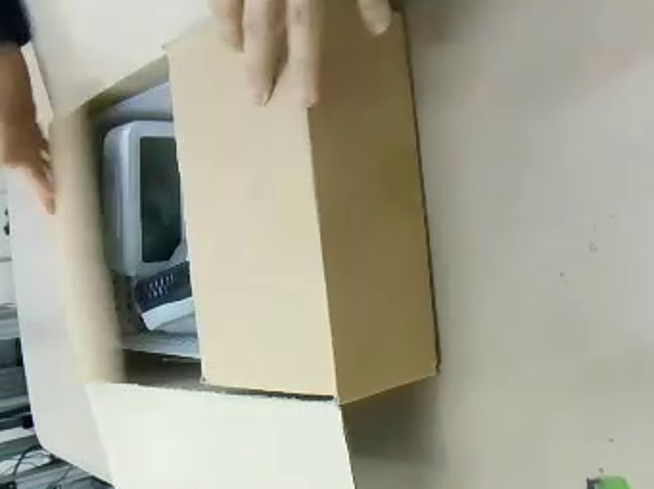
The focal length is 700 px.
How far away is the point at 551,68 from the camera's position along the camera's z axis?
385 mm

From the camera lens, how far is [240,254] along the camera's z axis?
40.9 cm

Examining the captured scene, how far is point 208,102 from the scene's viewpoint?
0.430m

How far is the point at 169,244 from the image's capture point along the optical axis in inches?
24.96

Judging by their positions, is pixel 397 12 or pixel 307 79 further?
pixel 397 12

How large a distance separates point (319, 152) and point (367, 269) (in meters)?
0.076

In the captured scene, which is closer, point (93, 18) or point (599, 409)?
point (599, 409)

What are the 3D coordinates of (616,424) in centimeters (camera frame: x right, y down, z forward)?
(16.8, 10.3, 37.0)

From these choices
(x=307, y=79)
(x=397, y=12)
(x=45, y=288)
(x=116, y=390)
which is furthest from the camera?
(x=45, y=288)

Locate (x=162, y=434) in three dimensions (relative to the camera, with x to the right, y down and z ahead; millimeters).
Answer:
(-135, 151, 538)

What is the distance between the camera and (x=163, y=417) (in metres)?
0.530

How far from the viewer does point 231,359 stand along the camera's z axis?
16.48 inches

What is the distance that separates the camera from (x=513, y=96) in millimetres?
405

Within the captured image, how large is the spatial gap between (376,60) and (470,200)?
10.7 centimetres

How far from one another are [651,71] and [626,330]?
145 mm

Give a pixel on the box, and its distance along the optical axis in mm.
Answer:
(302,215), 384 mm

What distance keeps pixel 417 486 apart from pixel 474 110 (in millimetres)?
267

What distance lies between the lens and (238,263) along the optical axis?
16.14 inches
